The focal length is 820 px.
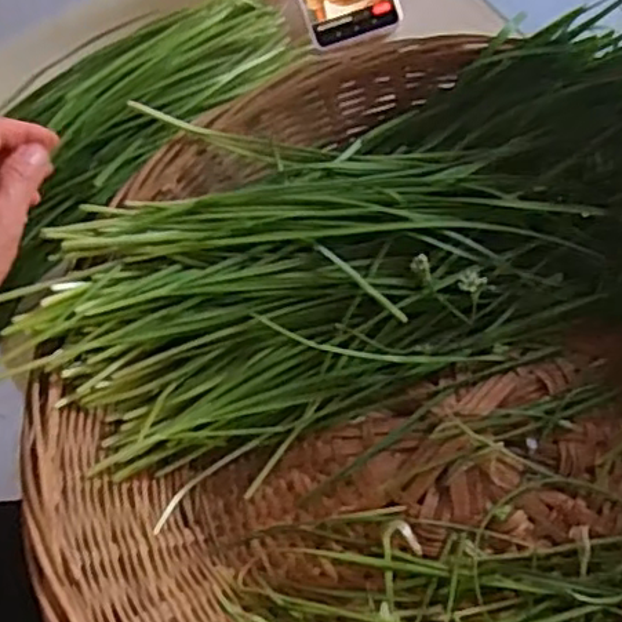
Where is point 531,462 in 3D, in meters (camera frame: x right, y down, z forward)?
(0.133, 0.091, 0.509)

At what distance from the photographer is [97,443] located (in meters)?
0.486

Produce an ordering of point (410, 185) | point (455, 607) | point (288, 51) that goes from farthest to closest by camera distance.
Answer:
point (288, 51)
point (410, 185)
point (455, 607)

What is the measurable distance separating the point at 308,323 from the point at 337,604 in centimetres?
16.6

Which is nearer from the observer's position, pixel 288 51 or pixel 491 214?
pixel 491 214

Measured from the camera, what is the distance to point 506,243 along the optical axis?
54.0 cm

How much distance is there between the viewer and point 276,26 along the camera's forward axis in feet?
2.066

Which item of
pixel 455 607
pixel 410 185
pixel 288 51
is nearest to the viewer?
pixel 455 607

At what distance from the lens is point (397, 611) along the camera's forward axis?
18.73 inches

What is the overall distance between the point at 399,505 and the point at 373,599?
5.6 centimetres

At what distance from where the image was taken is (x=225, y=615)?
483 millimetres

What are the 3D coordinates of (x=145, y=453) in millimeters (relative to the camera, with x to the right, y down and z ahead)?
(-99, 84, 489)

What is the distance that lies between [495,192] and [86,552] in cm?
33.2

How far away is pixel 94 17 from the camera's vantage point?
2.313 ft

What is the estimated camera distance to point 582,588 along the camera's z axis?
1.571ft

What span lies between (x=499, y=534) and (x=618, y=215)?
221 millimetres

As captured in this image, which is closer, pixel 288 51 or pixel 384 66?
pixel 384 66

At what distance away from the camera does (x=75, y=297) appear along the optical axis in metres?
0.460

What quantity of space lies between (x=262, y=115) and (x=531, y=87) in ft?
0.588

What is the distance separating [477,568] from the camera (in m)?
0.490

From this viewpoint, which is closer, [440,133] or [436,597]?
[436,597]

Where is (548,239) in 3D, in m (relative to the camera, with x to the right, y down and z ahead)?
(0.156, -0.047, 0.544)

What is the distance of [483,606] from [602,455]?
118mm
